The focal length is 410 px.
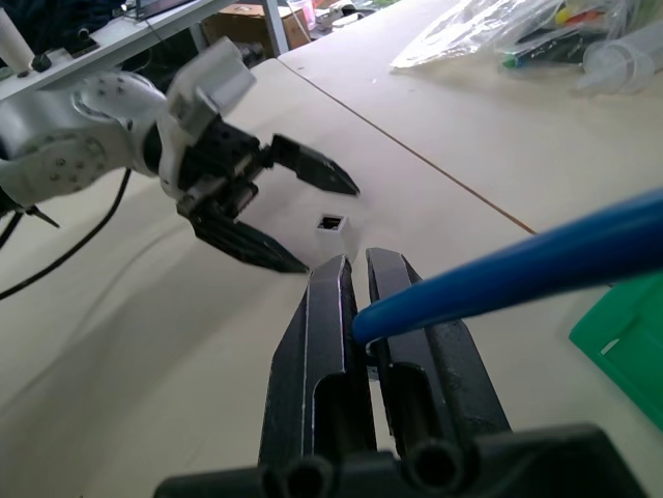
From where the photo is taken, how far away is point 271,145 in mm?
296

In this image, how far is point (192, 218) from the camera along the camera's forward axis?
0.859ft

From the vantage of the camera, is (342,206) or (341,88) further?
(341,88)

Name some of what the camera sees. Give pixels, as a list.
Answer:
- cable (517, 274)

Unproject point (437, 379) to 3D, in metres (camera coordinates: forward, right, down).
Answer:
(0.061, 0.016, 0.019)

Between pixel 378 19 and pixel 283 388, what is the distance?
2.195ft

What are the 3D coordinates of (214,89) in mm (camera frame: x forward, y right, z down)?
(231, -64, -91)

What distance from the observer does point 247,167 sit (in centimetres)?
28.1

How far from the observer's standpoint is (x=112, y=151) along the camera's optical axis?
28.0cm

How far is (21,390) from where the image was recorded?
276 mm

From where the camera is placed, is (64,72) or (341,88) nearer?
(341,88)

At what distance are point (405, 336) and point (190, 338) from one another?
0.775ft

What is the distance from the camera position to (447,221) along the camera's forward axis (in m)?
0.29

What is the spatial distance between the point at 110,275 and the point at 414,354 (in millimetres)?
330

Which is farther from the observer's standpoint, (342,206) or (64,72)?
(64,72)

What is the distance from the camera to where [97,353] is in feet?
0.93

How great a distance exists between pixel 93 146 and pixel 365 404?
280 mm

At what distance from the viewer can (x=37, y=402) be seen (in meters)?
0.27
